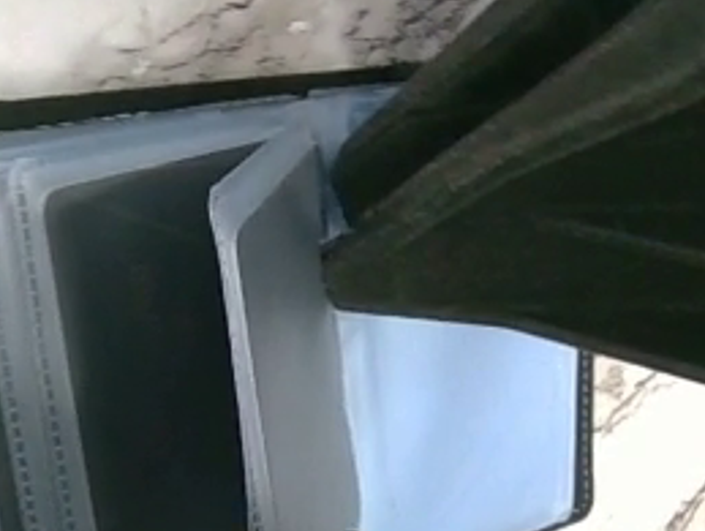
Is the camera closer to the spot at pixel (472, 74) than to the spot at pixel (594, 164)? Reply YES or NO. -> NO
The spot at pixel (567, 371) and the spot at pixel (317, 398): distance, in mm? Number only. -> 88
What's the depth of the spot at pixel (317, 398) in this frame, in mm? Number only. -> 160
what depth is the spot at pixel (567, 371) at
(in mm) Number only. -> 231
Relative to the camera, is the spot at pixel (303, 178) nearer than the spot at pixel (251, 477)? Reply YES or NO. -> NO
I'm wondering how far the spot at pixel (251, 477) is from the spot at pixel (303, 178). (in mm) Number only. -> 51
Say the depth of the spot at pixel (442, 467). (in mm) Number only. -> 207
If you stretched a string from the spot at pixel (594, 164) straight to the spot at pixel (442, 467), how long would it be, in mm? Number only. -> 87
